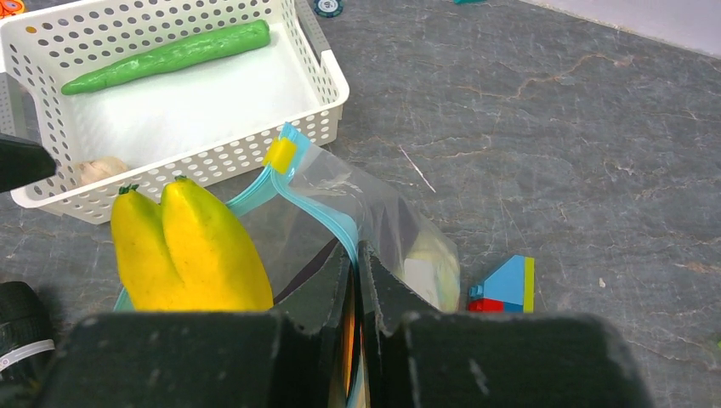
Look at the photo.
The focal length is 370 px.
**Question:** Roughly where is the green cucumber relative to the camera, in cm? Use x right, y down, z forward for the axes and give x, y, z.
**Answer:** -16.7, -18.8, 42.8

